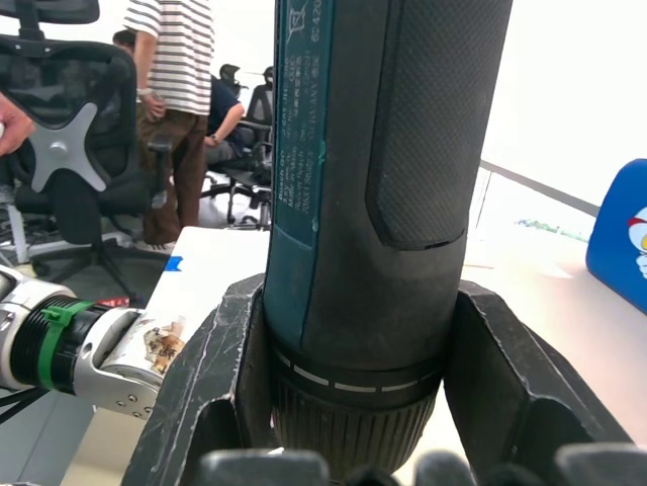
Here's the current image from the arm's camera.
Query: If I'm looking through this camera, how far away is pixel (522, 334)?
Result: Around 66 mm.
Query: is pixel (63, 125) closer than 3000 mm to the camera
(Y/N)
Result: Y.
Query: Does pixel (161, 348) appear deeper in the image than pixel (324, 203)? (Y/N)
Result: Y.
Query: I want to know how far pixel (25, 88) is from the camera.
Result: Around 1141 mm.
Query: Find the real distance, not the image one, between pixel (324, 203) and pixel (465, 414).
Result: Around 47 mm.
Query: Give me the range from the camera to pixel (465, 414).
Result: Around 72 mm.
